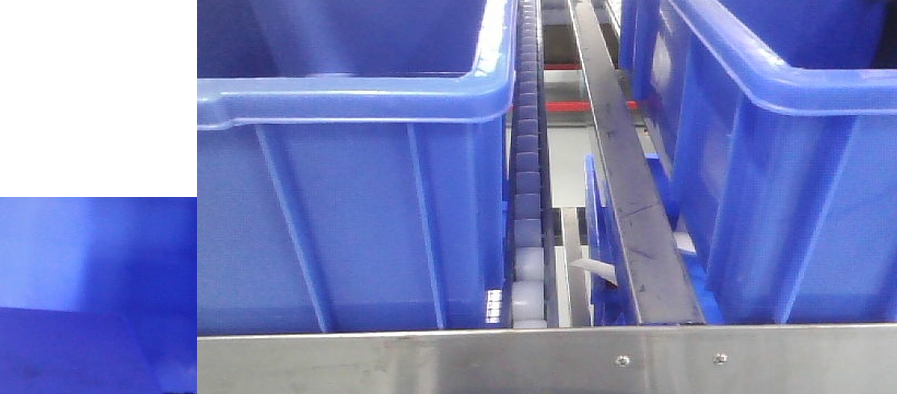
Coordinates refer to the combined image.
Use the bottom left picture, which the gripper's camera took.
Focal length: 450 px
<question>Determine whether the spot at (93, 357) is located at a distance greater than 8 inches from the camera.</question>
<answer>No</answer>
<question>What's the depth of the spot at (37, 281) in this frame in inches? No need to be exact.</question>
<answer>9 inches</answer>
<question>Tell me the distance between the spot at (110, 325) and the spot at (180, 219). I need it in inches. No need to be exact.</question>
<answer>6 inches</answer>
